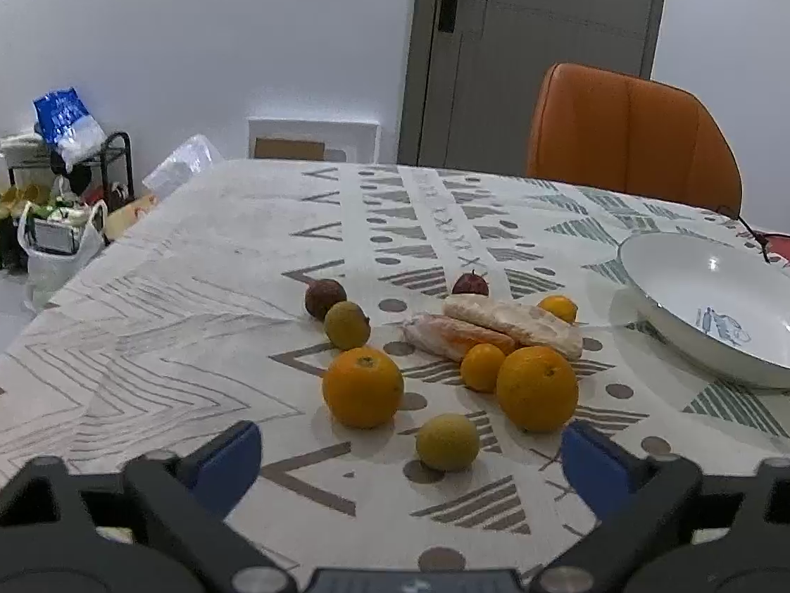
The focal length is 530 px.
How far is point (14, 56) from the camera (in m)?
1.457
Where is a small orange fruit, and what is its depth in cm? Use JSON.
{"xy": [362, 384], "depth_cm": 24.0}
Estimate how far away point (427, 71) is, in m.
1.701
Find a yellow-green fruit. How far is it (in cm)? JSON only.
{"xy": [448, 438], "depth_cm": 22.8}
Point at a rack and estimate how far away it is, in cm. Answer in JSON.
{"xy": [116, 149], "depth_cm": 165.0}
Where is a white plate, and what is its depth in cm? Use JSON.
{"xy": [742, 317], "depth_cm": 38.7}
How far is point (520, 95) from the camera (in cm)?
176.0
